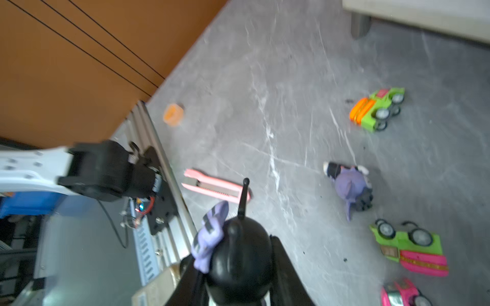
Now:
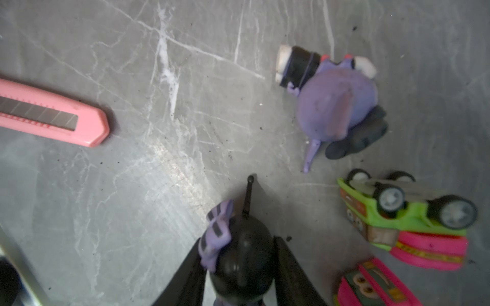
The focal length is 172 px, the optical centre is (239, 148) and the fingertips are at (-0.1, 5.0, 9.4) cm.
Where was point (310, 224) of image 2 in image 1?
[357, 251]
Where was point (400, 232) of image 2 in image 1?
[400, 250]
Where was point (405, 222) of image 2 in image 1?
[398, 242]
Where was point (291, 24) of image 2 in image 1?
[330, 148]
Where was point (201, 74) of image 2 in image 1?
[289, 172]
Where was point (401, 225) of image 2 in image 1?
[398, 245]
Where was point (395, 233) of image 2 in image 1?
[395, 249]
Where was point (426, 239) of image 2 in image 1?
[414, 253]
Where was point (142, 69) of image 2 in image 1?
[263, 171]
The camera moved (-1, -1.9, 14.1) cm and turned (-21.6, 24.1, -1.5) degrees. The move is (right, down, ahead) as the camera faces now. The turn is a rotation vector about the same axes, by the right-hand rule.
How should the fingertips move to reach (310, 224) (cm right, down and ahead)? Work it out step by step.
Same point in image 1: (357, 251)
Lens distortion: small, but non-square pixels can throw off triangulation
Estimated depth ~ 10.4 cm
Right of the camera ~ 4.3 cm
Down from the camera ~ 4.3 cm
Offset = (right, down, depth) - fingertips = (4.3, 4.3, 10.4) - (-0.1, 5.0, 9.4) = (4.4, -0.7, 1.0) cm
Would the fingertips close on that exact spot? maybe
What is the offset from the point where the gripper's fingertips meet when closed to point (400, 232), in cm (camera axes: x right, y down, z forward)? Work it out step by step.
Same point in image 1: (400, 250)
Lens distortion: small
With the camera's turn undone = (400, 250) rotated by (21.6, -24.1, 1.5) degrees = (287, 165)
Shift in x = 287 - 400 = -113 px
Pixels from centre = 287 - 239 = 48 px
Depth = (focal length * move right - pixels from centre * move ahead) / shift = (172 * (-1) - 48 * 14.1) / (-113) = (-172 - 676.8) / (-113) = -848.8 / (-113) = 7.5 cm
Right of the camera ~ 7.1 cm
Down from the camera ~ 3.5 cm
Offset = (right, down, depth) - fingertips = (7.1, 3.5, 7.5) - (-0.1, 5.0, 9.4) = (7.2, -1.5, -1.9) cm
Would the fingertips close on that exact spot? no
